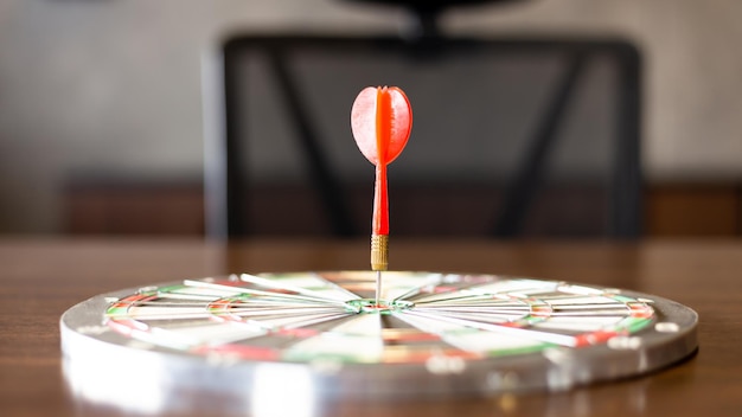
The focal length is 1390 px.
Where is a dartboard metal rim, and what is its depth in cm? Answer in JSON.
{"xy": [369, 380], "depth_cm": 60.6}
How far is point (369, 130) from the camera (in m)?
0.773
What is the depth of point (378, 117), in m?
0.765
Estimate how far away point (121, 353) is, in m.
0.661
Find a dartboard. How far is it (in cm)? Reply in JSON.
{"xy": [375, 333], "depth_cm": 68.2}
